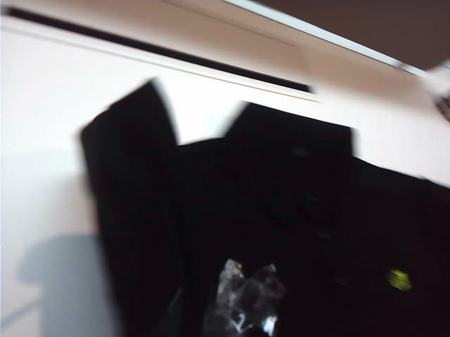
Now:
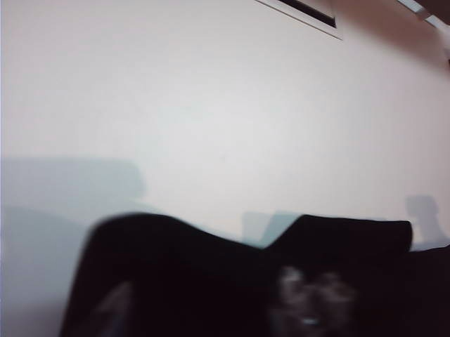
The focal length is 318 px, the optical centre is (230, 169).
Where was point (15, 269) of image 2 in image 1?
out of view
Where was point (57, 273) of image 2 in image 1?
out of view
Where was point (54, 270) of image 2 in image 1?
out of view
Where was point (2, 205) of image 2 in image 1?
out of view
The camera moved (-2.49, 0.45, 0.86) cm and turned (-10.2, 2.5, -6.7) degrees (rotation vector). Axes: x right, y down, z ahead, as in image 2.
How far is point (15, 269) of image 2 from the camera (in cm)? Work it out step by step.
Same point in image 1: out of view, so can't triangulate
Depth by eye ~ 16.5 cm
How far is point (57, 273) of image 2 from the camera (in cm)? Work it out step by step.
Same point in image 1: out of view, so can't triangulate
Depth by eye ~ 17.5 cm
